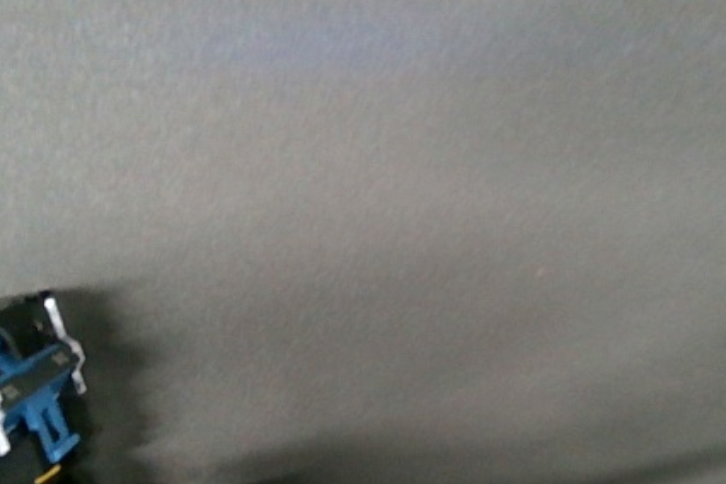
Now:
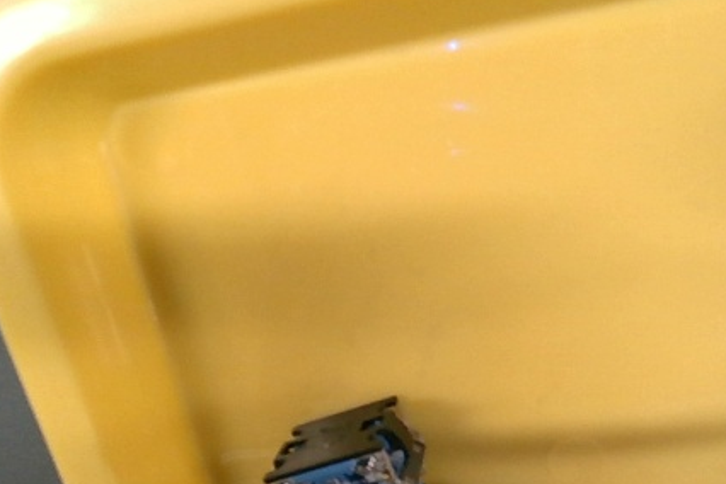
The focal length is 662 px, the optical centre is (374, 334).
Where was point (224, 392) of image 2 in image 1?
out of view
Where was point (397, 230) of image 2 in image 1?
out of view
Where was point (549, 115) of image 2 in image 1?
out of view
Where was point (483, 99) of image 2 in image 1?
out of view
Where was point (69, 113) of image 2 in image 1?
out of view
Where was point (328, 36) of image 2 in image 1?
out of view
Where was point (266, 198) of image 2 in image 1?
out of view
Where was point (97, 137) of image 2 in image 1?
out of view
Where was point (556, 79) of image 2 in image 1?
out of view
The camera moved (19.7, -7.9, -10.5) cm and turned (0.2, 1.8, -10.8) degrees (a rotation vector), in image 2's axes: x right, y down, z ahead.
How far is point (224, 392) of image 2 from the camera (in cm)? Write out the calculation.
Match in image 1: out of view, so can't triangulate
Estimated depth ≈ 19.0 cm
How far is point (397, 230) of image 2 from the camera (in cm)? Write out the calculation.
Match in image 1: out of view, so can't triangulate
Estimated depth ≈ 16.7 cm
